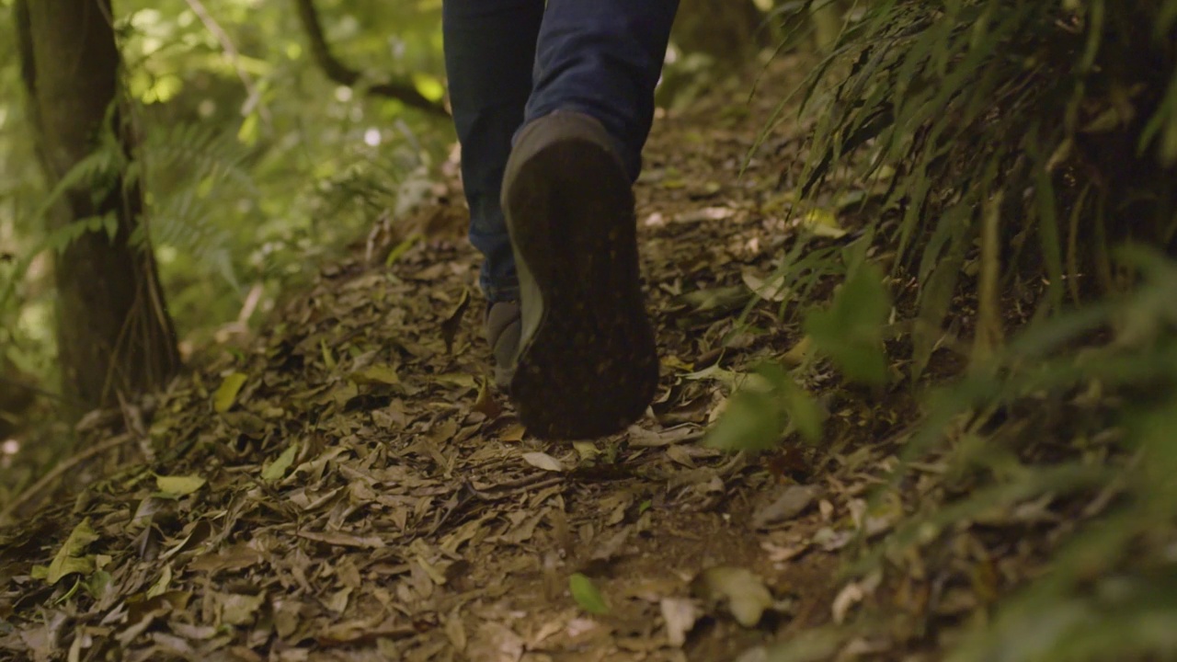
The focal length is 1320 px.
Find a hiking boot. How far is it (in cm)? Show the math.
Position in the image: (576, 283)
Edges: (562, 111), (589, 436)
Size in pixels = sqrt((589 - 562)^2 + (436 - 111)^2) = 326 px
True size: about 26.6 cm
Depth = focal length * true size / size in pixels = 1320 * 26.6 / 326 = 107.7 cm
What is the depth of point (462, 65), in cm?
132.0
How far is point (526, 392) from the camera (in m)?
1.09
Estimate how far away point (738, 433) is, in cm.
97.0
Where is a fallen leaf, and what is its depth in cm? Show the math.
Position in the image: (343, 540)
Edges: (298, 533), (383, 544)
Size in pixels = sqrt((383 - 298)^2 + (544 - 533)^2) = 86 px
True size: about 7.8 cm
Depth = focal length * true size / size in pixels = 1320 * 7.8 / 86 = 119.7 cm
